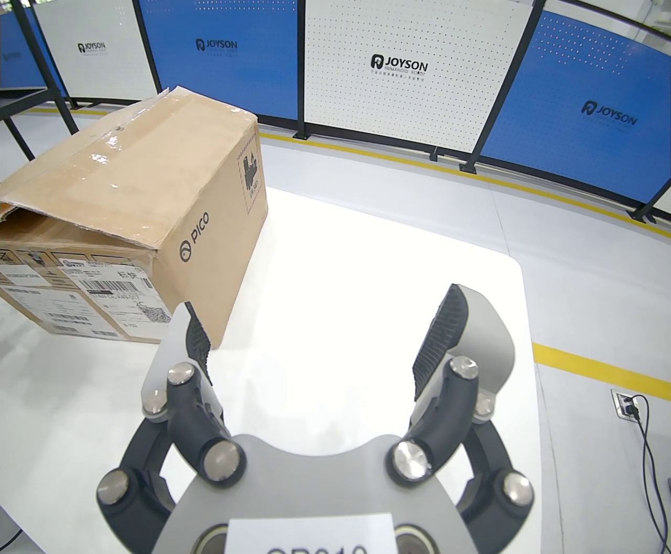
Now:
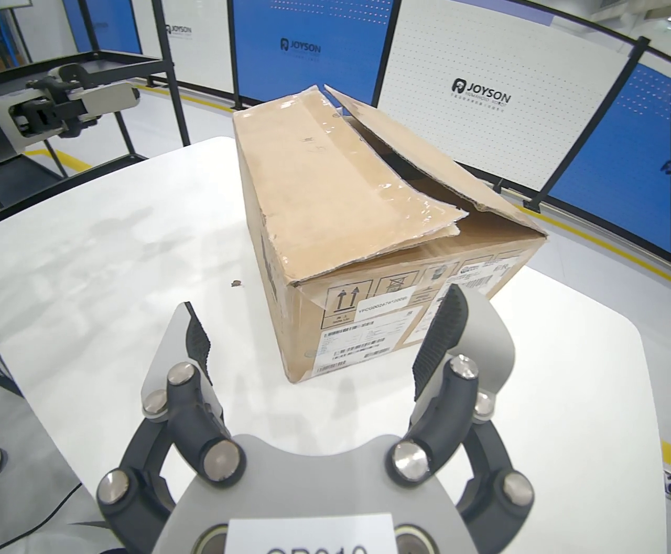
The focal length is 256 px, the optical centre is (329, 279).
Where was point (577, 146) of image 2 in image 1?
[498, 102]
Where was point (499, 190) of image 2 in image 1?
[435, 158]
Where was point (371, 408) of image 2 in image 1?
[226, 376]
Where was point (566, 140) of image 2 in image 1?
[487, 98]
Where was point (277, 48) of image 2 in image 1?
[193, 49]
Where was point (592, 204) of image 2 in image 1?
[522, 156]
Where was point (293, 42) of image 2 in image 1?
[209, 41]
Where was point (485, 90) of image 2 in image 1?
[403, 62]
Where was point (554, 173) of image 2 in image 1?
[482, 132]
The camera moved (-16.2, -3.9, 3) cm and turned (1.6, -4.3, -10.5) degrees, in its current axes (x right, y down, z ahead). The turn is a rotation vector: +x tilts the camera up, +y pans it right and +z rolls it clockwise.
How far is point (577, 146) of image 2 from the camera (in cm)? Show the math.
In image 1: (498, 102)
Lens distortion: too large to triangulate
Depth by eye ≈ 155.3 cm
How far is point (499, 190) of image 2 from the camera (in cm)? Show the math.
In image 1: (435, 158)
Lens distortion: too large to triangulate
Depth by eye ≈ 195.2 cm
